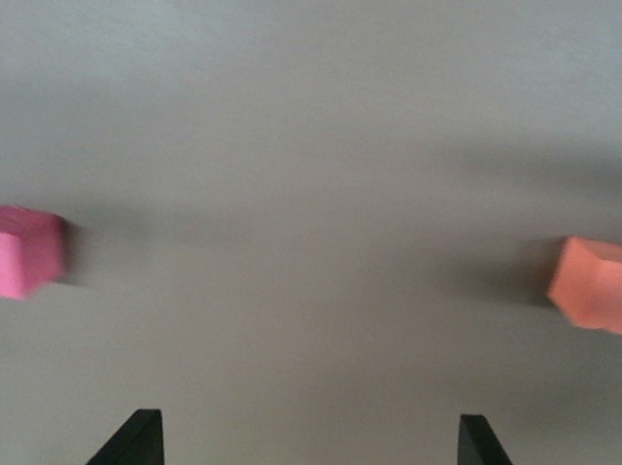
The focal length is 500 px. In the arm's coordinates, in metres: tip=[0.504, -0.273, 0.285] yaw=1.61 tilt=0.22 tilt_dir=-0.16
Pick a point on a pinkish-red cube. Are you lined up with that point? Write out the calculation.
Pinkish-red cube: pixel (1, 252)
Going straight down, the gripper lands at: (345, 222)
Offset right in the picture ≈ -0.279 m
Offset up in the picture ≈ -0.010 m
Picture right, in the arm's axes = (cos(yaw), sin(yaw)) = (cos(1.61), sin(1.61)) = (-0.039, 0.999)
Picture up, in the arm's axes = (-sin(yaw), cos(yaw)) = (-0.999, -0.039)
Move = offset right × picture right + offset up × picture up = -0.279 × (-0.039, 0.999) + (-0.010) × (-0.999, -0.039) = (0.021, -0.278) m
New position = tip + move = (0.504, -0.273) + (0.021, -0.278) = (0.525, -0.551) m
Length of the move = √(0.021² + (-0.278)²) = 0.279 m
Lined up (within 0.02 m)? 0.279 ≥ 0.02, so no
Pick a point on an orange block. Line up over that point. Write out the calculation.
Orange block: pixel (612, 284)
Going straight down, the gripper lands at: (345, 222)
Offset right in the picture ≈ 0.210 m
Offset up in the picture ≈ -0.037 m
Picture right, in the arm's axes = (cos(yaw), sin(yaw)) = (cos(1.61), sin(1.61)) = (-0.039, 0.999)
Picture up, in the arm's axes = (-sin(yaw), cos(yaw)) = (-0.999, -0.039)
Move = offset right × picture right + offset up × picture up = 0.210 × (-0.039, 0.999) + (-0.037) × (-0.999, -0.039) = (0.029, 0.211) m
New position = tip + move = (0.504, -0.273) + (0.029, 0.211) = (0.533, -0.062) m
Length of the move = √(0.029² + 0.211²) = 0.213 m
Already lined up (within 0.02 m)? 0.213 ≥ 0.02, so no
